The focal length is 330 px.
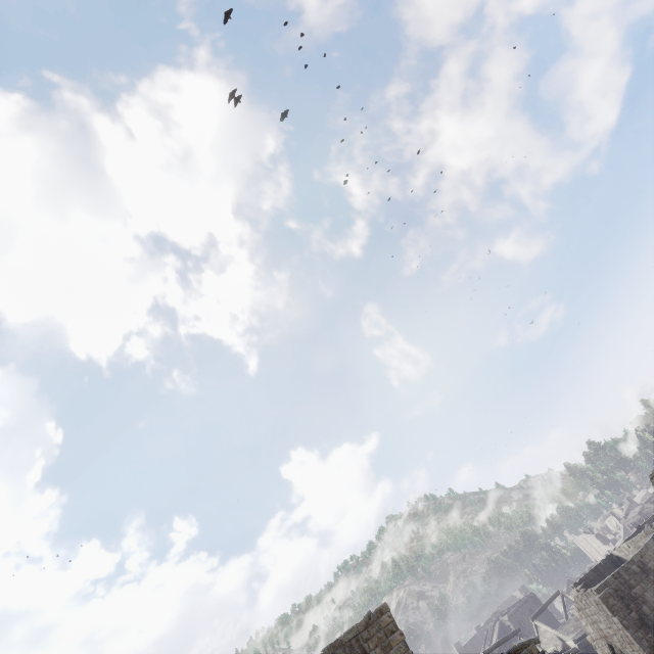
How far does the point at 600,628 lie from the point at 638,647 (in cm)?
328

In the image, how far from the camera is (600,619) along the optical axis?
23.4 meters

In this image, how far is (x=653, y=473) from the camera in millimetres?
3869

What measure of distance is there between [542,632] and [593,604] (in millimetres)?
20740

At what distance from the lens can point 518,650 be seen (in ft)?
54.8

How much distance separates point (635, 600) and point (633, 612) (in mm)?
1107

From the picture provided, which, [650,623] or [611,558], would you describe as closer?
[650,623]

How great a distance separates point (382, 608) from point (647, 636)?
18.5m

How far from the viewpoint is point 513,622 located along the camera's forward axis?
46281 mm

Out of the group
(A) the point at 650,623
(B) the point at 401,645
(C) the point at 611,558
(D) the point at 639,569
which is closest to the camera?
(B) the point at 401,645

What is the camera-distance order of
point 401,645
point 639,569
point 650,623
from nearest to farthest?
1. point 401,645
2. point 650,623
3. point 639,569

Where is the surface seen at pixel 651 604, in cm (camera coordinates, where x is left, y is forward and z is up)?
(-2217, 2234, -1896)

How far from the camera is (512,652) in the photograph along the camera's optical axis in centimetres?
1667

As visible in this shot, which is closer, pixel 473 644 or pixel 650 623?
pixel 650 623

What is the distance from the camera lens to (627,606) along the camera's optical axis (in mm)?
22312

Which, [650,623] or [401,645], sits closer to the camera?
[401,645]

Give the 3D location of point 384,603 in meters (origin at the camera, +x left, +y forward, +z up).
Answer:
(-3.15, 17.81, -15.06)

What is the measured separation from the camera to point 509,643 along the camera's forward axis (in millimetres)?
48000

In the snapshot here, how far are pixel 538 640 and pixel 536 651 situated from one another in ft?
1.57

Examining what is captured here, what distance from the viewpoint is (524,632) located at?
45500 millimetres

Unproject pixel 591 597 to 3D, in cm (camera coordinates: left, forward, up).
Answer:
(-1892, 2342, -1936)

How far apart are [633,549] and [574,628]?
1172cm

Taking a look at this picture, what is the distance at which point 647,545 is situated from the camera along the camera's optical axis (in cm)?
2491
